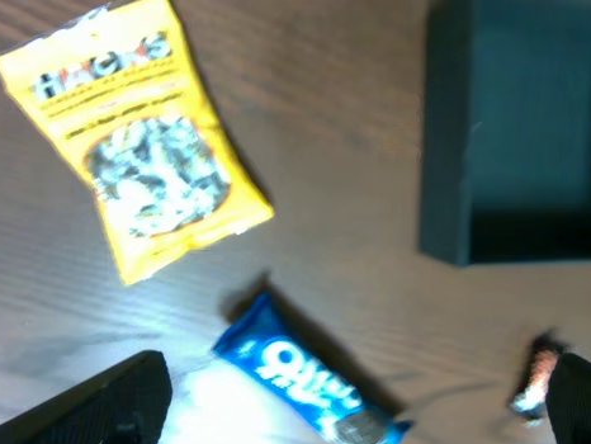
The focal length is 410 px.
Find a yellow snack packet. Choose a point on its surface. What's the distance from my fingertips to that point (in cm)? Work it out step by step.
Where the fingertips would meet: pixel (351, 374), depth ≈ 9.5 cm
Yellow snack packet: pixel (100, 78), depth ≈ 26.3 cm
Forward = object depth − fingertip depth = 26.3 − 9.5 = 16.8 cm
Right of the fingertips ≈ -16.3 cm
Down from the fingertips ≈ -13.1 cm
Total distance = √(forward² + right² + down²) = √(16.8² + (-16.3)² + (-13.1)²) = 26.8 cm
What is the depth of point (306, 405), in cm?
31.0
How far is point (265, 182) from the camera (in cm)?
32.0
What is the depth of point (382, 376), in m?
0.365
